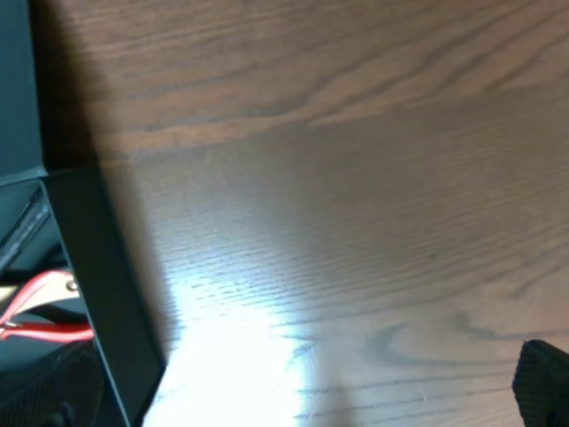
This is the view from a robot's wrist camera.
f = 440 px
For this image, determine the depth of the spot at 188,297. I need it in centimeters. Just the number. 36.7
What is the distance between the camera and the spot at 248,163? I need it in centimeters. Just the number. 34.8
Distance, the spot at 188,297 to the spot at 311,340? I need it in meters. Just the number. 0.111
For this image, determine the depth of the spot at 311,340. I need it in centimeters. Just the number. 37.6
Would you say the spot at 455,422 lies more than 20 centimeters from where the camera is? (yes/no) Yes
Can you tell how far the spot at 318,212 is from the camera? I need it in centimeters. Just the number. 35.6
